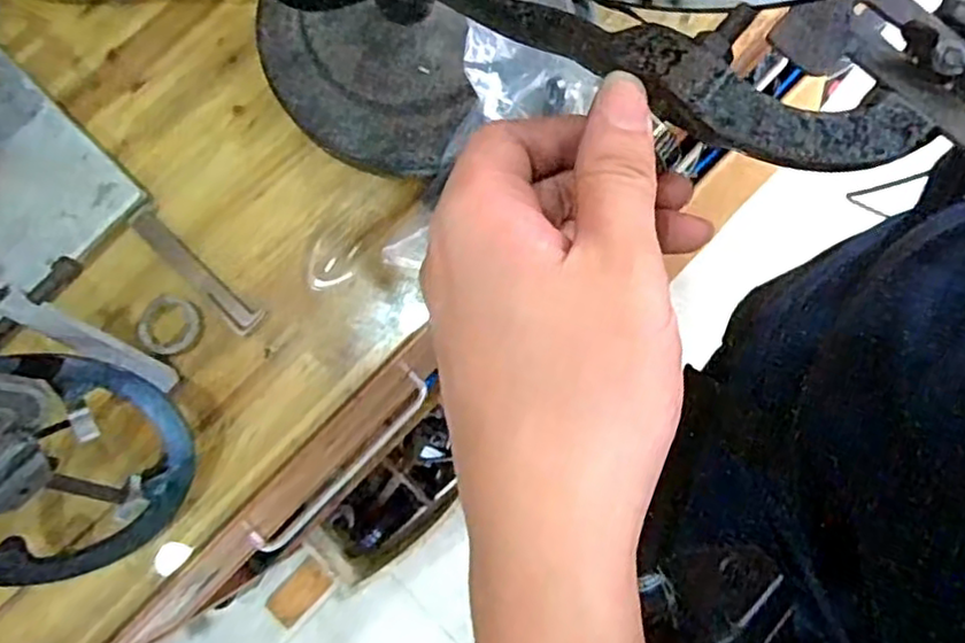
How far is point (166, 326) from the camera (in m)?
0.561
